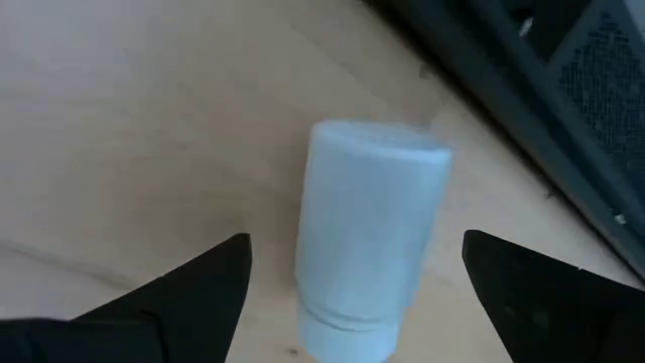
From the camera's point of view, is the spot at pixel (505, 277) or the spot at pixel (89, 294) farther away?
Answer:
spot at pixel (89, 294)
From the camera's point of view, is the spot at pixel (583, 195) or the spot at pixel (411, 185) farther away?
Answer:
spot at pixel (583, 195)
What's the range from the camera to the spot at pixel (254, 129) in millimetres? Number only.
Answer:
102
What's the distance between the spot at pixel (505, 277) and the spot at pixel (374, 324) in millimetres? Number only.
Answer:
40
